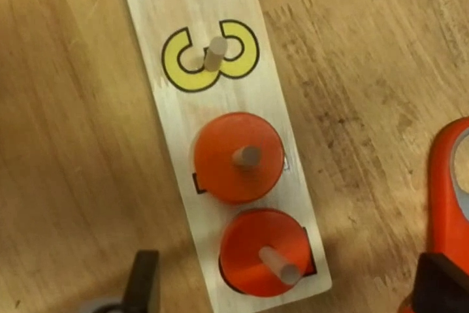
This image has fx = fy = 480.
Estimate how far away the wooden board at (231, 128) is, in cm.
21.3
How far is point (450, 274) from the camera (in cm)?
13.9
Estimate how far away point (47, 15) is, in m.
0.20
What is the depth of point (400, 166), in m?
0.22
